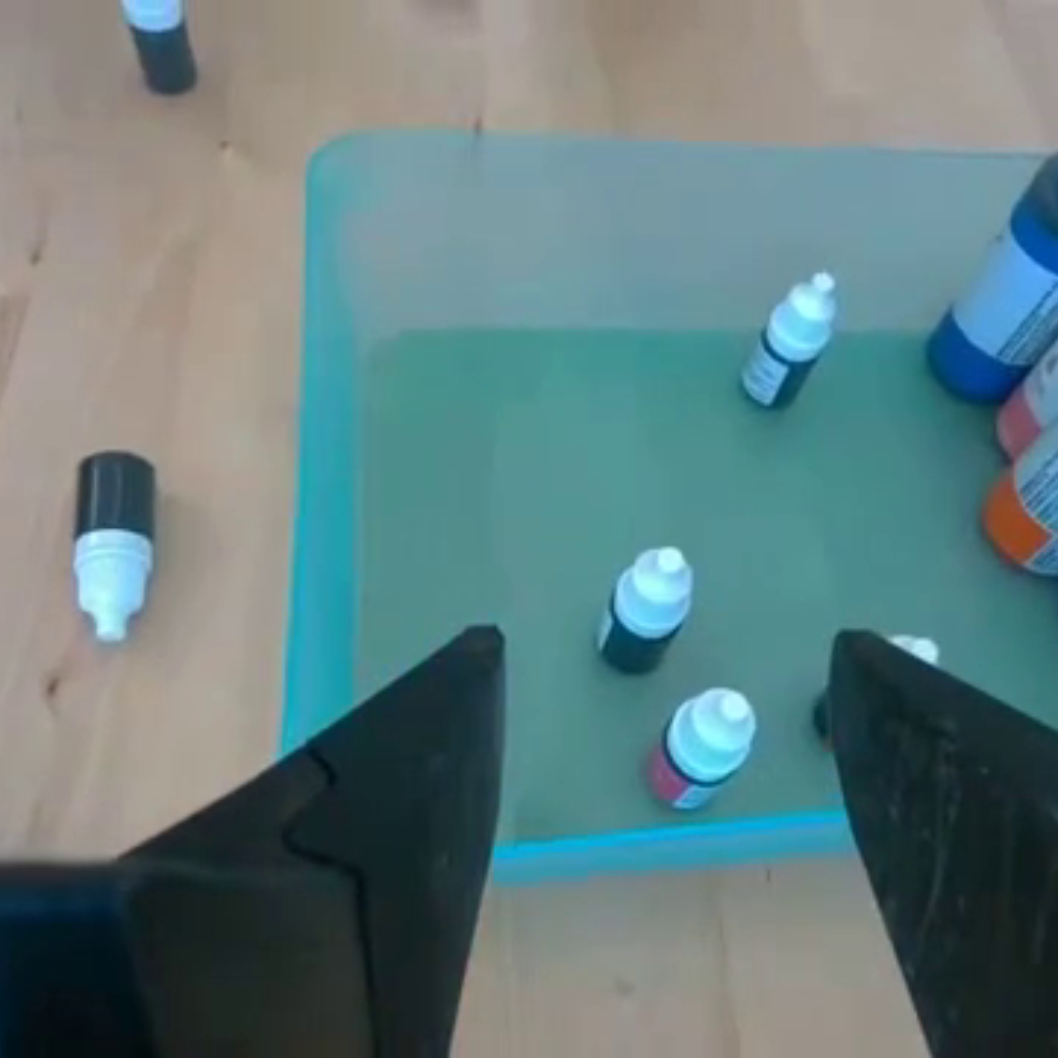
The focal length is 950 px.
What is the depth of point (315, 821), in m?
0.062
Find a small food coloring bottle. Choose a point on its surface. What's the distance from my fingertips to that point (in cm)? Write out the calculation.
Where the fingertips would meet: at (676, 690), depth ≈ 10.9 cm
Small food coloring bottle: at (650, 603), depth ≈ 22.3 cm
Ahead = object depth − fingertip depth = 22.3 − 10.9 = 11.4 cm
Right of the fingertips ≈ 0.5 cm
Down from the fingertips ≈ -0.1 cm
Total distance = √(ahead² + right² + down²) = √(11.4² + 0.5² + (-0.1)²) = 11.4 cm
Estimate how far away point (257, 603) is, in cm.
24.7
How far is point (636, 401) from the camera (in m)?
0.298
